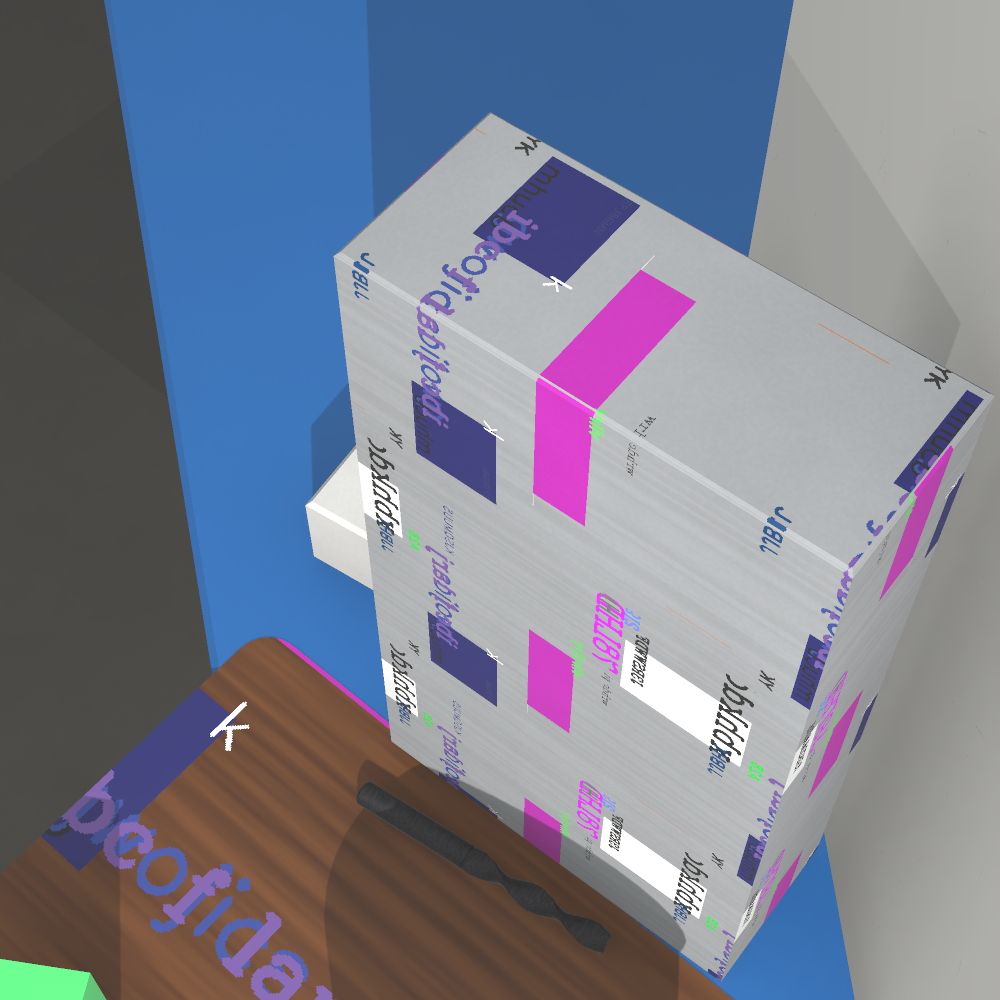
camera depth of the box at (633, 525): 273 mm
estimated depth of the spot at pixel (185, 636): 1232 mm
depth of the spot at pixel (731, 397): 259 mm
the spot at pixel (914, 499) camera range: 251 mm
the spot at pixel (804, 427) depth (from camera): 256 mm
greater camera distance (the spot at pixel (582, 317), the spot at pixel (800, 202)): the spot at pixel (800, 202)
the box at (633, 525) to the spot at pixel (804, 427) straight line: 32 mm
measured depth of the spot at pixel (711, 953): 381 mm
